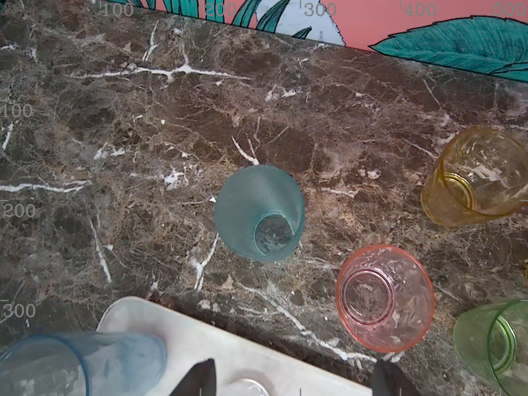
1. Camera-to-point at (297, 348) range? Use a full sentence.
The range from the camera to the point at (297, 348) is 32.7cm.
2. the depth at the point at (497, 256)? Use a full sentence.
From the viewpoint of this photo, the point at (497, 256) is 31.8cm away.
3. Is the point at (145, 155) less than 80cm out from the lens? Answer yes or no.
yes
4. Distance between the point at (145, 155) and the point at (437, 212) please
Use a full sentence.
Taking depth into account, the point at (145, 155) and the point at (437, 212) are 37.9cm apart.
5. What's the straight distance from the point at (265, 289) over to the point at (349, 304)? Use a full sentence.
In the real scene, the point at (265, 289) and the point at (349, 304) are separated by 10.0cm, point to point.
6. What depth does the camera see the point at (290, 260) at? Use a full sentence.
Seen from the camera, the point at (290, 260) lies at a depth of 35.7cm.
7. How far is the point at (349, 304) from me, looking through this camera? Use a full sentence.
From the viewpoint of this photo, the point at (349, 304) is 33.0cm away.
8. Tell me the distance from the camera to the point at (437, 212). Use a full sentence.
From where the picture was taken, the point at (437, 212) is about 31.0cm away.
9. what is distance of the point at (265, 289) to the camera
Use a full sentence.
Measured from the camera, the point at (265, 289) is 35.2cm away.
